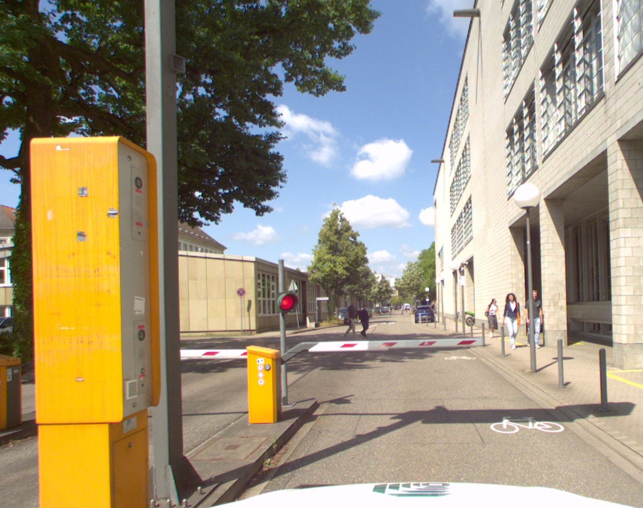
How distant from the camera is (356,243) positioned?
159 ft

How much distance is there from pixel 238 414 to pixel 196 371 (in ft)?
19.4

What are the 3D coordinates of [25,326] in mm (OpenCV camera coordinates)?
(-1407, 367, 2577)

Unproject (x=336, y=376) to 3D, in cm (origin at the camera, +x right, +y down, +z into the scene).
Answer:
(37, 254, 980)

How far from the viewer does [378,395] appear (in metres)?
7.66

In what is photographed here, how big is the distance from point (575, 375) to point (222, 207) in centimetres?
1541

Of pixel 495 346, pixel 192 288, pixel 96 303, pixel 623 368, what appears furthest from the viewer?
pixel 192 288

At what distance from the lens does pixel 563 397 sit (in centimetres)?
650

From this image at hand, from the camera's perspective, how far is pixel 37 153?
8.87 ft

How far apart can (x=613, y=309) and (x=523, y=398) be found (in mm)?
4063

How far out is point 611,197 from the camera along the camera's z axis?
9369mm

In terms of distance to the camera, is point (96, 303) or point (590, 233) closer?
point (96, 303)

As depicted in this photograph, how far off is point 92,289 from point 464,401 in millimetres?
5749

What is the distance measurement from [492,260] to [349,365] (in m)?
14.7

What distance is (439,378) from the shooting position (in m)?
9.07

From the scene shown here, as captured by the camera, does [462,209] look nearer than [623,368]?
No

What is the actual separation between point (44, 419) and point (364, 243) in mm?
46533

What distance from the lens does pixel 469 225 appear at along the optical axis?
3412 cm

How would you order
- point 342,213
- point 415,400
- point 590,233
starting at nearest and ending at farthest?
point 415,400
point 590,233
point 342,213

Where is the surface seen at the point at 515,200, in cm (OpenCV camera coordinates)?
(414, -114, 959)

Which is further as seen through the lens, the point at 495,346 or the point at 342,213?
the point at 342,213

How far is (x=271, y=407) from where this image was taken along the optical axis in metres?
5.79

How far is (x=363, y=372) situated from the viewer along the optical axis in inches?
409
